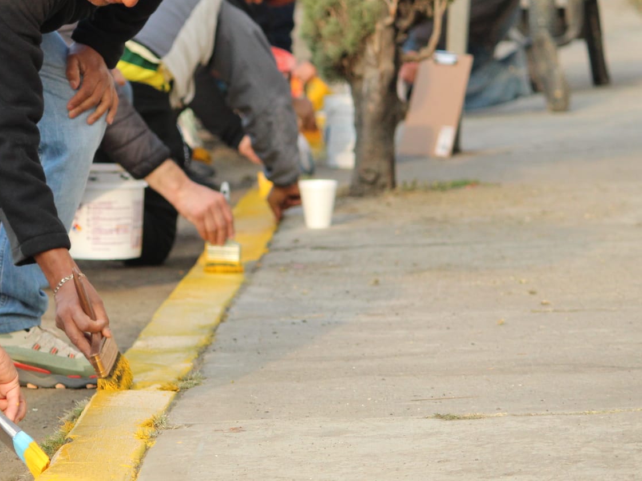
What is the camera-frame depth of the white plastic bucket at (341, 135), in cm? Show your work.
Opposite edges: (338, 93), (342, 169)
Actual size parallel to the image plane ≈ 39.0 cm
Apparent size = √((342 - 338)² + (169 - 93)²) = 76 px
Focal length ≈ 2550 px
Distance = focal length × actual size / apparent size = 2550 × 39.0 / 76 = 1308.6 cm
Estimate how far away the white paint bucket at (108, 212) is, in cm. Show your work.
Opposite edges: (108, 163), (108, 260)
Actual size parallel to the image plane ≈ 32.1 cm
Apparent size = 260 - 163 = 97 px
Distance = focal length × actual size / apparent size = 2550 × 32.1 / 97 = 843.9 cm
